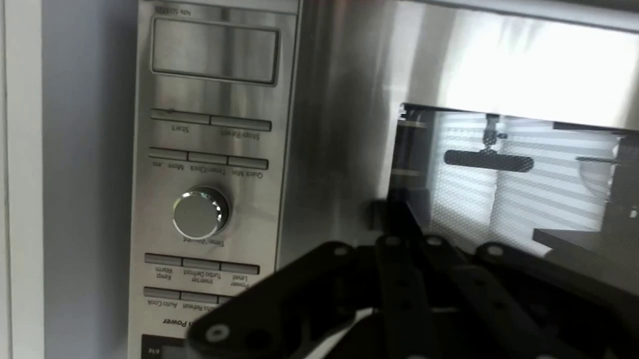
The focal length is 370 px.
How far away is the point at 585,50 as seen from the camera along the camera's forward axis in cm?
19.7

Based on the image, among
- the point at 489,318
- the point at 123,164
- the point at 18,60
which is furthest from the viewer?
the point at 123,164

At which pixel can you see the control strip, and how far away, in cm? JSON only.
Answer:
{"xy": [214, 99], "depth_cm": 20.5}

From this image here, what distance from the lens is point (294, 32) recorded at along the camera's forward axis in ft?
0.655

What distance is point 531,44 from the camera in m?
0.199

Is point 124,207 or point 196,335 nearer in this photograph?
point 196,335

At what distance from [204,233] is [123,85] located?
0.486 feet

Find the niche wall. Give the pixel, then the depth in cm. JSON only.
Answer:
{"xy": [80, 199], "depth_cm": 23.8}

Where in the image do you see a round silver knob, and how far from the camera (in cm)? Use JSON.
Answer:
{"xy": [197, 216], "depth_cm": 20.3}

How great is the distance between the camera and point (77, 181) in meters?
0.233

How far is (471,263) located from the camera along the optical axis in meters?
0.115

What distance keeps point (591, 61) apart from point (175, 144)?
0.234m

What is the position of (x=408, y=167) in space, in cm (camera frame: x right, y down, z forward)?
(5.1, -0.8, 21.8)

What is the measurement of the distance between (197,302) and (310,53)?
16.2cm

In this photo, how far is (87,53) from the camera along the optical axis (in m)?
0.230

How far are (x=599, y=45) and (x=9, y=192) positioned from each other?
1.082ft

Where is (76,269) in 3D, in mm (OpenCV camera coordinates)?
(-161, 58, 241)

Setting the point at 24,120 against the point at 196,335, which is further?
the point at 24,120

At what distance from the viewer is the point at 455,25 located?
199mm

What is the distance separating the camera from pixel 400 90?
0.205m
